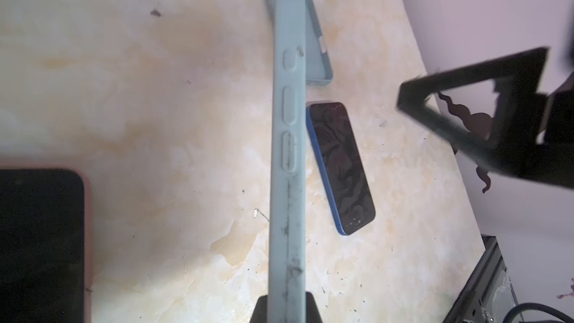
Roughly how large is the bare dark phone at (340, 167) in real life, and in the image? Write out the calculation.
Physical size ≈ 14.7 cm
Edges: (321, 103), (359, 228)
Apparent size = √((359 - 321)² + (228 - 103)²) = 131 px
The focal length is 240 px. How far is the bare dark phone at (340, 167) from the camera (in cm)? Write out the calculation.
Distance from the camera = focal length × physical size / apparent size = 240 × 14.7 / 131 = 26.9 cm
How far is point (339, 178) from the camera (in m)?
0.287
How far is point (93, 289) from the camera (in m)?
0.143
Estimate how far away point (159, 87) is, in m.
0.192
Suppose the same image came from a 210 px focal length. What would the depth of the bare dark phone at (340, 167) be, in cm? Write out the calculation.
Distance from the camera = focal length × physical size / apparent size = 210 × 14.7 / 131 = 23.6 cm
